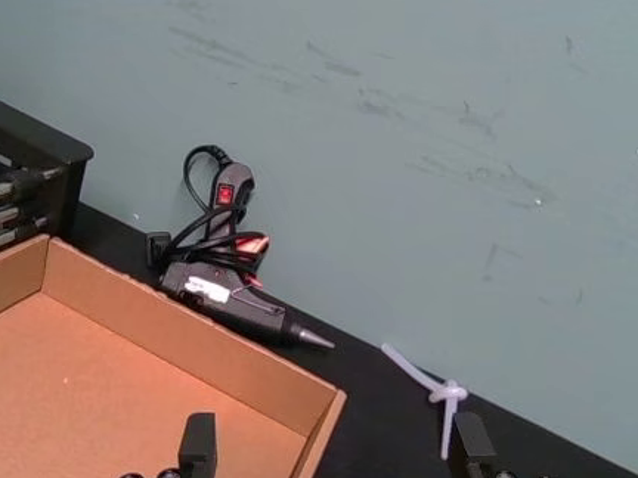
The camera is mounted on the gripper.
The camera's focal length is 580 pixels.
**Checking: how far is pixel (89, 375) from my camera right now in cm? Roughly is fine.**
It's about 31 cm away.

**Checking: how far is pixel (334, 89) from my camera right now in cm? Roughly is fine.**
It's about 38 cm away.

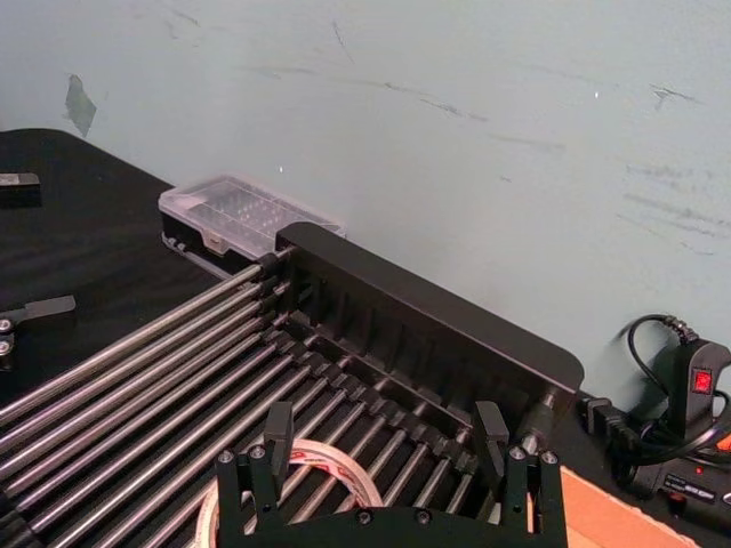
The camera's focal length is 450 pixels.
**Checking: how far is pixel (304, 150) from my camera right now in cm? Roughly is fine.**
It's about 41 cm away.

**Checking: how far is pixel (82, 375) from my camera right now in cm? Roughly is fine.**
It's about 22 cm away.

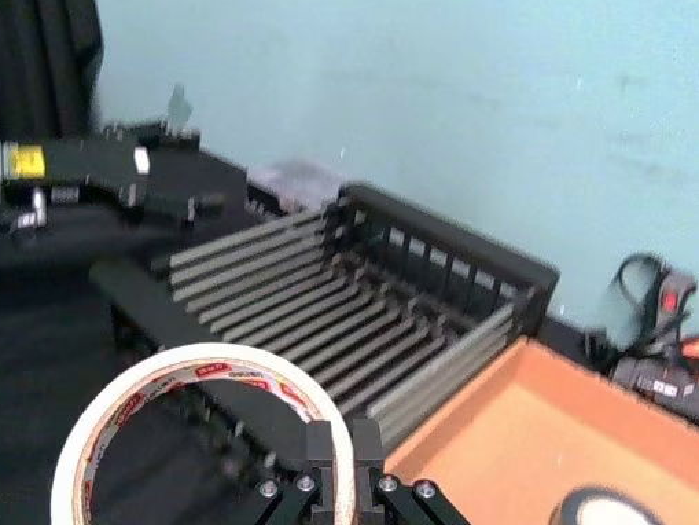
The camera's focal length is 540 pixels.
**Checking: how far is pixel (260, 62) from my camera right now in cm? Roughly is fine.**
It's about 70 cm away.

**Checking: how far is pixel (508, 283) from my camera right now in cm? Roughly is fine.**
It's about 42 cm away.

